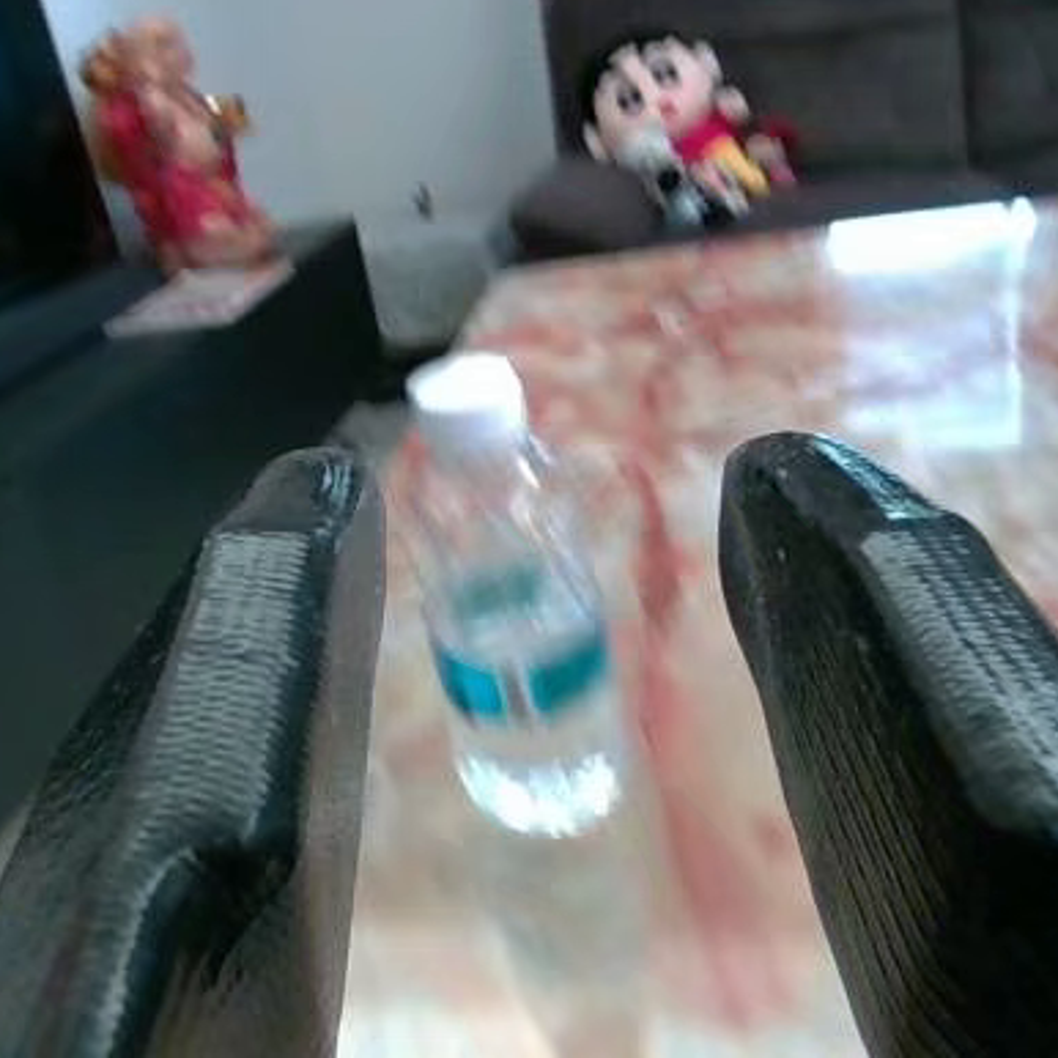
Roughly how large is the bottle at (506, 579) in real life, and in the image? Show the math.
Actual span ≈ 14.6 cm
Opposite edges: (460, 354), (560, 835)
Apparent span = √((560 − 460)² + (835 − 354)²) = 491 px
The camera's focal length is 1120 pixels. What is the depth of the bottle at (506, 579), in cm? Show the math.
Depth = focal length × actual span ÷ apparent span = 1120 × 14.6 ÷ 491 = 33.3 cm
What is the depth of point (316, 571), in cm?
6.8
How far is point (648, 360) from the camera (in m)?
0.68
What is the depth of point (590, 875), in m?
0.31
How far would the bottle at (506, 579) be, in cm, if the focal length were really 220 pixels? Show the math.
Depth = focal length × actual span ÷ apparent span = 220 × 14.6 ÷ 491 = 6.5 cm
